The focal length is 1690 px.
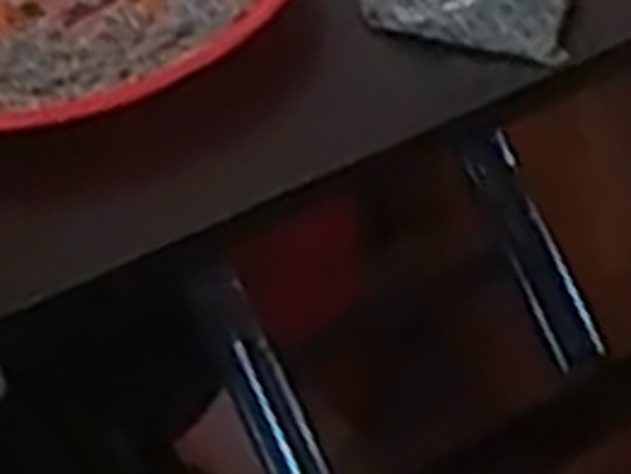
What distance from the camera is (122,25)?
2.829 ft

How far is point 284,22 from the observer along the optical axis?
32.15 inches

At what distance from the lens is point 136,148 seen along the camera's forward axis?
0.81m

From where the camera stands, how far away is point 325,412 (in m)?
1.05

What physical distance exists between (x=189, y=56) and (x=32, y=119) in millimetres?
76

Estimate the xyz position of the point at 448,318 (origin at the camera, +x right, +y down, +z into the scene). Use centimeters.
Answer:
(7.8, 4.8, 99.9)

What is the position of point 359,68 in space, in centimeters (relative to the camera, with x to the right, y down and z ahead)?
(2.1, -8.2, 82.3)

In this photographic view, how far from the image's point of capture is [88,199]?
0.83 meters

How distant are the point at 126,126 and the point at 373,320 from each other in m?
0.26

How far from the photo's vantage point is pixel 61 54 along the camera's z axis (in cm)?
83.8

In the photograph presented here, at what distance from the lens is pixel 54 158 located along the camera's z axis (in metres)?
0.80

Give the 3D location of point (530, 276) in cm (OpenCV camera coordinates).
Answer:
(12.4, 2.3, 97.0)

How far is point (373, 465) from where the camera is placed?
3.487ft

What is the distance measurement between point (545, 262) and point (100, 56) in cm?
28.6

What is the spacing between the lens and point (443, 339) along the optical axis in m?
1.01
